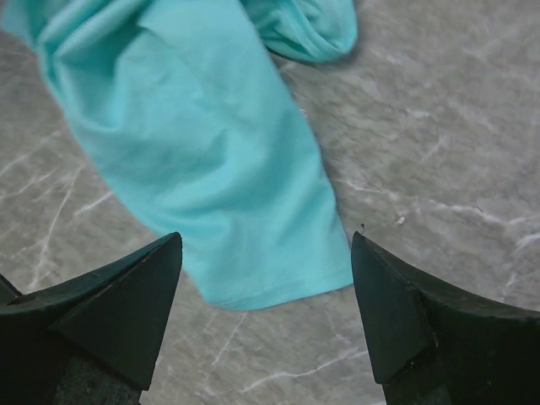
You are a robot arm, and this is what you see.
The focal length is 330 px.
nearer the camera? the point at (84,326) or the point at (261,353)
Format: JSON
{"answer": "point at (84,326)"}
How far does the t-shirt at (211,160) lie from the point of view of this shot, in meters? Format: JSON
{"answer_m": 0.248}
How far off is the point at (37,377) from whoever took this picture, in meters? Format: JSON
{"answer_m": 0.063}
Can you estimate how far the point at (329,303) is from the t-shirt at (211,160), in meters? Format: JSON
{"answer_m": 0.149}
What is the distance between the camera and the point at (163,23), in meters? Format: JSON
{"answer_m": 0.221}
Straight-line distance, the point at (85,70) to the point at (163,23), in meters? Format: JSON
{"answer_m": 0.064}
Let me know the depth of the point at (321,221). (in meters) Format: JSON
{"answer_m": 0.261}
